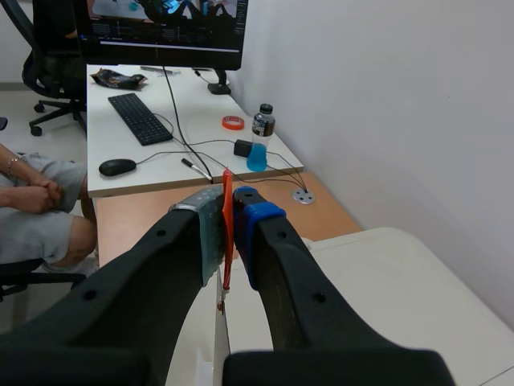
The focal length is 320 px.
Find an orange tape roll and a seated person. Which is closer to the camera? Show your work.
Orange tape roll: pixel (232, 121), depth ≈ 128.5 cm
Seated person: pixel (41, 217), depth ≈ 95.1 cm
Comparison: 95.1 < 128.5
Closer to the camera: seated person
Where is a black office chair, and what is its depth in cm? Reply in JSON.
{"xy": [49, 65], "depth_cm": 194.1}
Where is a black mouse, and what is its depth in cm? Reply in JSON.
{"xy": [118, 166], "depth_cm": 92.2}
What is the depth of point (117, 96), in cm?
129.7
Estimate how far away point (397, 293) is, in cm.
48.6
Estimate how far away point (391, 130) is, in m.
0.775
